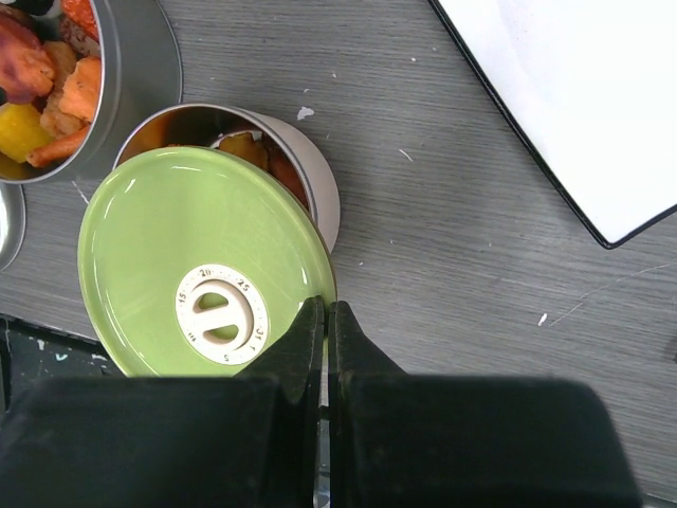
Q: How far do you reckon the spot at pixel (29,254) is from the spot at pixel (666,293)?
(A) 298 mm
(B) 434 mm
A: B
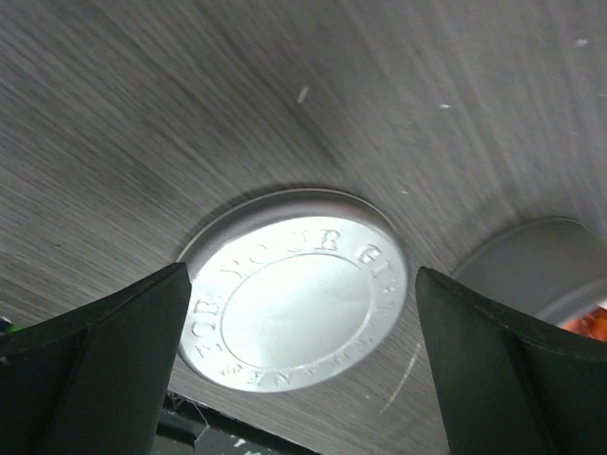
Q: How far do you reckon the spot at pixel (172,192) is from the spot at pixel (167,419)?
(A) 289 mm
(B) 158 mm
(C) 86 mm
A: B
